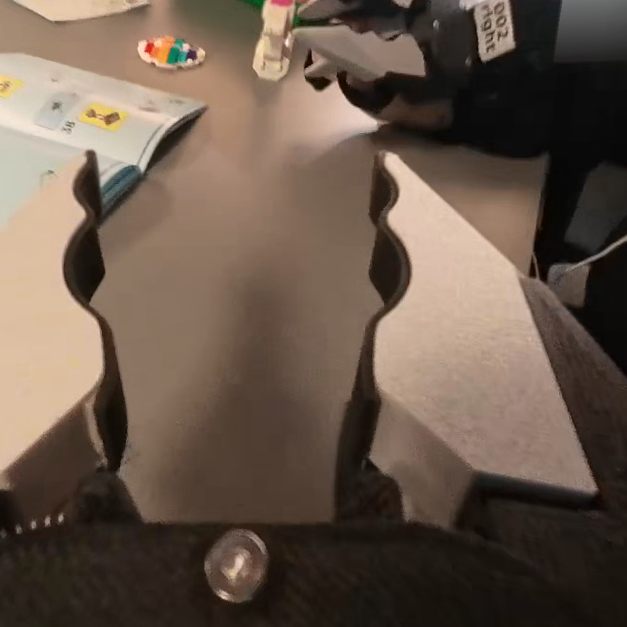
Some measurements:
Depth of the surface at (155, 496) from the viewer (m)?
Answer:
approximately 0.193 metres
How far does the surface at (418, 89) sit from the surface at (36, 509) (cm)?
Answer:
approximately 32.3 centimetres
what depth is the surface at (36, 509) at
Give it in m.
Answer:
approximately 0.067 metres
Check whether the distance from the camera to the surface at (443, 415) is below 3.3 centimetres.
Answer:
no
